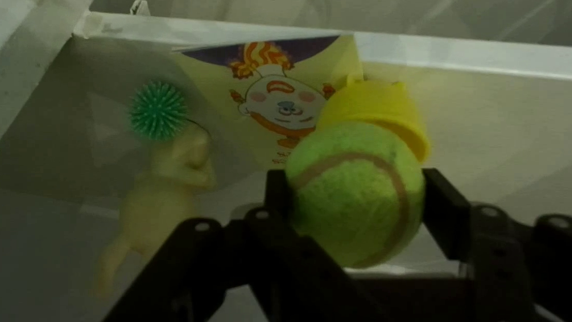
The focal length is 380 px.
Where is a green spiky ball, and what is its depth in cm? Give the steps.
Pixel: (158, 110)
Edge pixels: (141, 135), (175, 85)
Size in pixels = √((175 - 141)² + (135 - 85)²) = 60 px
True size ≈ 3.8 cm
Depth = focal length · true size / size in pixels = 380 · 3.8 / 60 = 24.1 cm
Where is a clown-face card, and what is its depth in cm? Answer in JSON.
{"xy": [283, 100], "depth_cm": 22.9}
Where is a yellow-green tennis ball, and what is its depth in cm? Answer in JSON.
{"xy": [355, 203], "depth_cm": 14.1}
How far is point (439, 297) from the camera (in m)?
0.088
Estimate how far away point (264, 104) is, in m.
0.236
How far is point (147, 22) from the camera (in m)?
0.221
